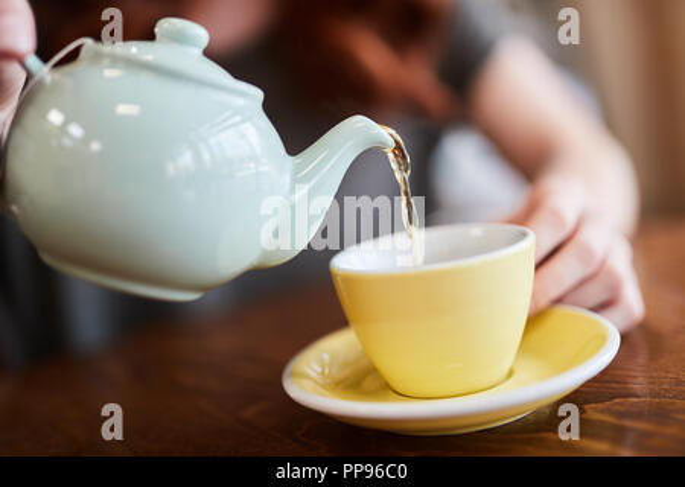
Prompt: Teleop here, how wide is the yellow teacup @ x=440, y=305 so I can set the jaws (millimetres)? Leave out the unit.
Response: 83

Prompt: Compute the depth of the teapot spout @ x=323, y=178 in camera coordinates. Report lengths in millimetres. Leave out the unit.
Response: 420

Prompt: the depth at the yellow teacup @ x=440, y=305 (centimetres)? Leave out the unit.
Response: 40.7

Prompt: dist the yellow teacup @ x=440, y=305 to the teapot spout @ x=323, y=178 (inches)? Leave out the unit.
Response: 3.0

